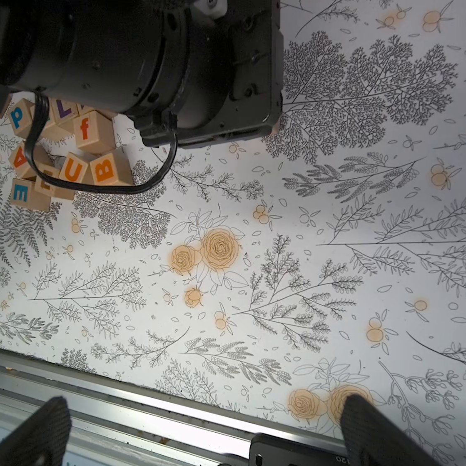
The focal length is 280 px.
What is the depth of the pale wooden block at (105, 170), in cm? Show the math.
Actual size ≈ 4.0 cm
Endpoints: (91, 174), (130, 165)
Size in pixels = √((130 − 91)² + (174 − 165)²) = 40 px
Depth = focal length × actual size ÷ size in pixels = 280 × 4.0 ÷ 40 = 28.0 cm
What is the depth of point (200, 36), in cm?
13.4
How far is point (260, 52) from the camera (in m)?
0.15
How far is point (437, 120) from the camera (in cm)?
22.6
